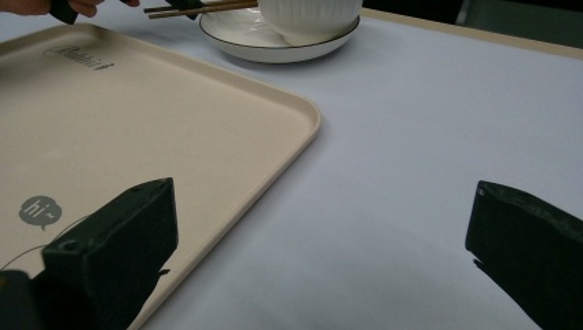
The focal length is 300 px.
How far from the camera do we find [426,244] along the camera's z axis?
171mm

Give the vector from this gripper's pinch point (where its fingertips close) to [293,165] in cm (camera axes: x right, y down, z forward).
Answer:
(-0.7, -0.6, 10.4)

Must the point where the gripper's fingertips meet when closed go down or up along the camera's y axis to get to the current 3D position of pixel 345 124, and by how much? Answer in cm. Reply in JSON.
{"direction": "up", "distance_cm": 4.0}

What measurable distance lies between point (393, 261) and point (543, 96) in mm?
231

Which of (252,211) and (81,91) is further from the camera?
(81,91)

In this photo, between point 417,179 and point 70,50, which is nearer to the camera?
point 417,179

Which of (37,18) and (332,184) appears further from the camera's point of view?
(37,18)

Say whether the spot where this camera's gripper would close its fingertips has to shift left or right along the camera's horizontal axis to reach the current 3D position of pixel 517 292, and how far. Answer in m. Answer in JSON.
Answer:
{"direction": "right", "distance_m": 0.047}

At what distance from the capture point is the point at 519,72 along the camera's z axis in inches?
11.67

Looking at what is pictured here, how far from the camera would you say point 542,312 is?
68 millimetres

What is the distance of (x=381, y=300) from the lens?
0.491 feet

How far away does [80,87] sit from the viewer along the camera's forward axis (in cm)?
29.0

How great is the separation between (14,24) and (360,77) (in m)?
0.480

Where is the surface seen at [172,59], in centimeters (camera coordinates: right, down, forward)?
(-12.5, -11.1, 31.5)

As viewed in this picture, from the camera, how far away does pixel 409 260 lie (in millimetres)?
164

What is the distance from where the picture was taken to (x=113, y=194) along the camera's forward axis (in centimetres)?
19.6

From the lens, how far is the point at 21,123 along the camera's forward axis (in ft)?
0.831

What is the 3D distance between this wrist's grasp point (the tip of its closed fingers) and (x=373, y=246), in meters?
0.080

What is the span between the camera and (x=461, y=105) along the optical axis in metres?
0.262

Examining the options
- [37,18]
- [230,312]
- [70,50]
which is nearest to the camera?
[230,312]

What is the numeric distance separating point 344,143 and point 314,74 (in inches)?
4.05

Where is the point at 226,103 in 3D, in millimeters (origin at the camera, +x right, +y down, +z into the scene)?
(-57, -54, 265)

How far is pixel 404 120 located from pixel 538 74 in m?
0.163

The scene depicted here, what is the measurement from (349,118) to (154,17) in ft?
0.868

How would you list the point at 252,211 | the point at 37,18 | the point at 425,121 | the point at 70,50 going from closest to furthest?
the point at 252,211
the point at 425,121
the point at 70,50
the point at 37,18

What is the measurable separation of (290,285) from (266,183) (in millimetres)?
64

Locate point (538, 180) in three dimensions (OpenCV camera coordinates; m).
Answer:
(0.168, 0.011, 0.201)
